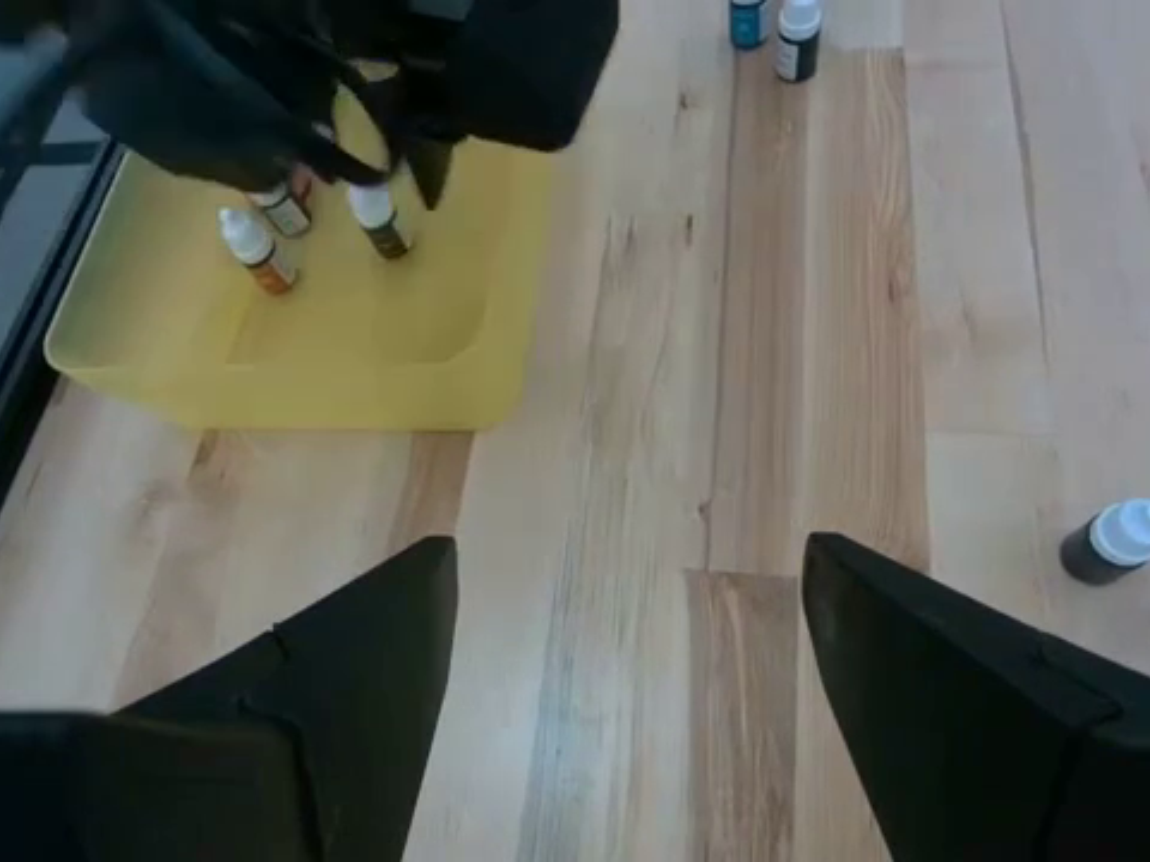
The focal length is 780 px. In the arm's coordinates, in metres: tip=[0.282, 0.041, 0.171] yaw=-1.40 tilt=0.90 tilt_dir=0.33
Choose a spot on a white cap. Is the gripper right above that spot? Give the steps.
White cap: at (1132, 525)
Spot straight below the gripper: (702, 757)
Error right in the image ~ 0.131 m
Error up in the image ~ 0.052 m
Image right, in the arm's axes = (cos(yaw), sin(yaw)) = (cos(-1.40), sin(-1.40)) = (0.170, -0.985)
Image up, in the arm's axes = (-sin(yaw), cos(yaw)) = (0.985, 0.170)
Move = error right * image right + error up * image up = 0.131 * (0.170, -0.985) + 0.052 * (0.985, 0.170) = (0.073, -0.120) m
New position = tip + move = (0.282, 0.041) + (0.073, -0.120) = (0.355, -0.079) m
Length of the move = sqrt(0.073**2 + (-0.120)**2) = 0.140 m
Lined up (within 0.02 m)? 0.140 >= 0.02, so no
